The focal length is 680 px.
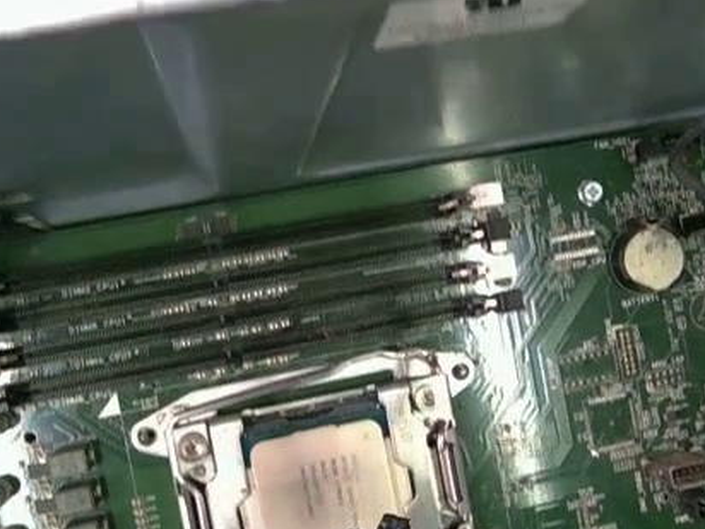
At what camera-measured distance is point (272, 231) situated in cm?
20.1

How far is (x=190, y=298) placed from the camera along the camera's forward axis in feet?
0.642

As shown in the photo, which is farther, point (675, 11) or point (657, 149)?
point (657, 149)

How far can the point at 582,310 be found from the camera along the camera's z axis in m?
0.216

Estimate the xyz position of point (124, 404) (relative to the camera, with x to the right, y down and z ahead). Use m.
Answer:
(-0.066, 0.041, 0.192)

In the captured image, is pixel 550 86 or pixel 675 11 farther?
pixel 550 86

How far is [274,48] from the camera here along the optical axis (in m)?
0.098

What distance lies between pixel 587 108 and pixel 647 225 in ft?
0.170

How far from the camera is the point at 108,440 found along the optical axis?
191 millimetres

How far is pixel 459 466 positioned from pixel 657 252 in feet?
0.298

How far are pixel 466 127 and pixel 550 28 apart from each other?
6.6 centimetres

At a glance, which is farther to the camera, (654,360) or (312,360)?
(654,360)

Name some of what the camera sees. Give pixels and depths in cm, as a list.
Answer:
- motherboard socket (211, 461): 19.2 cm
- cpu (320, 490): 19.2 cm

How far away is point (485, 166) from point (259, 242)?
7.3cm

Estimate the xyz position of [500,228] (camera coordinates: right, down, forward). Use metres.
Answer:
(0.042, -0.010, 0.197)

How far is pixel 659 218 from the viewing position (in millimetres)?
214

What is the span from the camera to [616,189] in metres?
0.221

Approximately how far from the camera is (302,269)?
0.201 m
